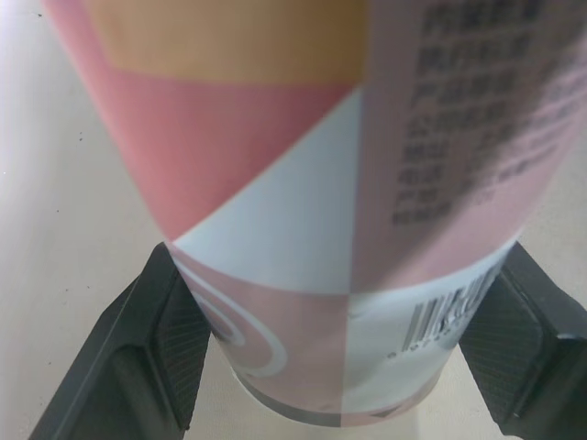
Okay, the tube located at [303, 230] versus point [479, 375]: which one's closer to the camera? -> The tube located at [303, 230].
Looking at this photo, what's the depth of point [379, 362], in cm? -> 6.0 centimeters.
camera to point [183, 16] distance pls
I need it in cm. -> 3.6 centimeters.
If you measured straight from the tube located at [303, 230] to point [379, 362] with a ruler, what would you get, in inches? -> 1.1 inches.
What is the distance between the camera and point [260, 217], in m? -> 0.050 meters.
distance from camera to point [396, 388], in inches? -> 2.7 inches.
